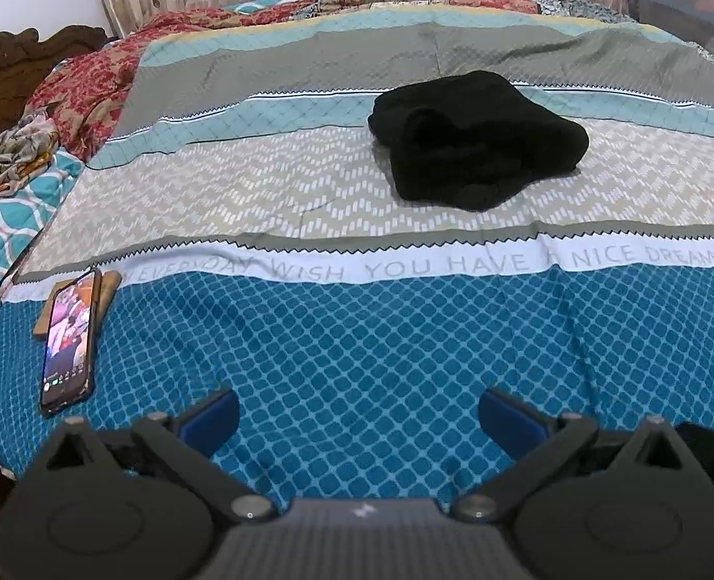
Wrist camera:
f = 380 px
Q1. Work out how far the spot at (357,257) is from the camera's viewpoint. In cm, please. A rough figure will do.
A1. Roughly 33 centimetres from the viewpoint.

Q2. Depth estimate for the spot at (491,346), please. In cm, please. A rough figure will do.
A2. The spot at (491,346) sits about 24 centimetres away.

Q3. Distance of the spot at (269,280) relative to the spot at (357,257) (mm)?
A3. About 78 millimetres, straight-line.

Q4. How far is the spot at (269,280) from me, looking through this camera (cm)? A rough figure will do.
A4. I'd estimate 32 centimetres.

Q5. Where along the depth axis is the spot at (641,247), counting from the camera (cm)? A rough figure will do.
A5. I'd say 27 centimetres.

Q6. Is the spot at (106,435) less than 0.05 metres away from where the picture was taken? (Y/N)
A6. N

